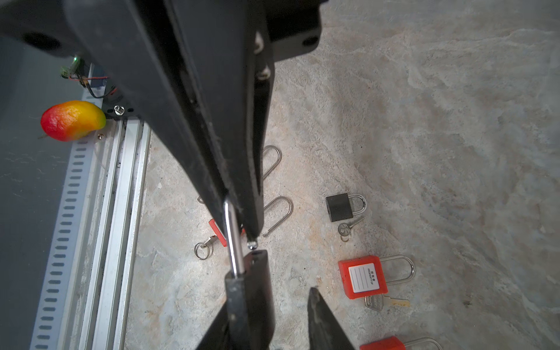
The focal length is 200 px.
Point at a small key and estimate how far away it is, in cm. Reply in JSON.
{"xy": [376, 302], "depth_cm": 24.4}
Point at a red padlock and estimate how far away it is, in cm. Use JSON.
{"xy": [362, 275], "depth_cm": 23.4}
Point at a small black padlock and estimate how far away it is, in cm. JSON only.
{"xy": [339, 207], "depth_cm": 25.9}
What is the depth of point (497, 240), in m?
0.245
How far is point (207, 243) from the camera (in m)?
0.277
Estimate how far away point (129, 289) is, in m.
0.277
